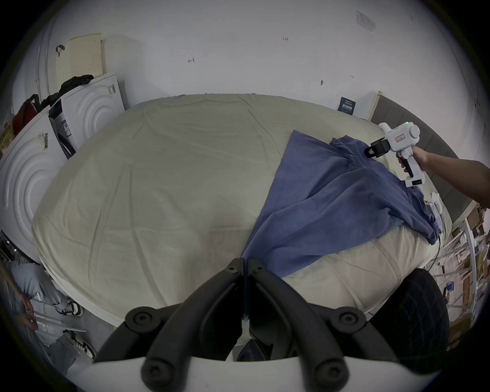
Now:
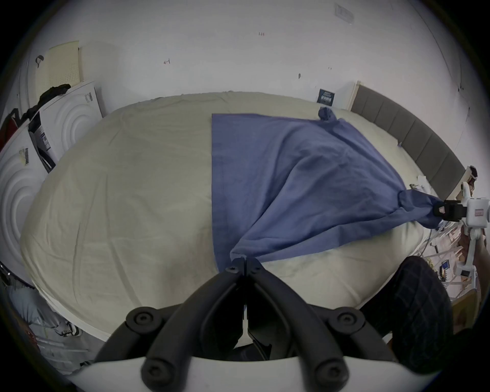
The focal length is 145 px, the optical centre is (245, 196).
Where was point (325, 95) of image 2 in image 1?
[346, 104]
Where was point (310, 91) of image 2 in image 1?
[332, 99]
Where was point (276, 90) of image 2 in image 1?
[298, 95]
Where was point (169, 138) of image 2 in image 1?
[195, 138]
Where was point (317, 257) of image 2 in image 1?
[327, 262]
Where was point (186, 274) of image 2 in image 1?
[207, 267]
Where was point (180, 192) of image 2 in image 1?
[206, 190]
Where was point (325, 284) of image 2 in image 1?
[332, 288]
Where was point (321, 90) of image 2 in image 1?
[342, 98]
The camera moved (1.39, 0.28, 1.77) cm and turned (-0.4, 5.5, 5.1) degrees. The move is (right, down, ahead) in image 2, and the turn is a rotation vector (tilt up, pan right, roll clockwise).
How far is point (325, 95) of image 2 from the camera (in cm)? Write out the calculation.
Match in image 1: (346, 104)
Lens distortion: too large to triangulate
Depth ≈ 97.0 cm
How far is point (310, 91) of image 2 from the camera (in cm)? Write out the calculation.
Match in image 1: (332, 99)
Lens distortion: too large to triangulate
Depth ≈ 94.7 cm
